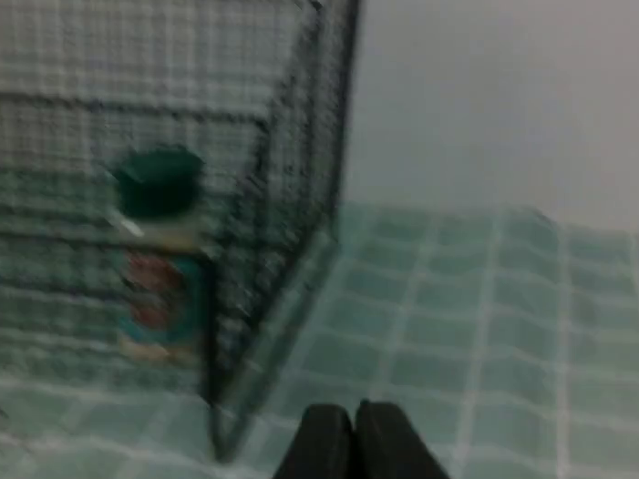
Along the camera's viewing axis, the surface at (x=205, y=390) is 36.8 cm out.
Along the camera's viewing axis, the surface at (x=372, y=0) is 53.1 cm out.
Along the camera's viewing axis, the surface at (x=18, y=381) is 43.5 cm out.
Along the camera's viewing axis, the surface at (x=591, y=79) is 53.3 cm out.
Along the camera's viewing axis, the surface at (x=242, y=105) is 57.7 cm out.
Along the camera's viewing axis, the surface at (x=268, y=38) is 55.2 cm out.
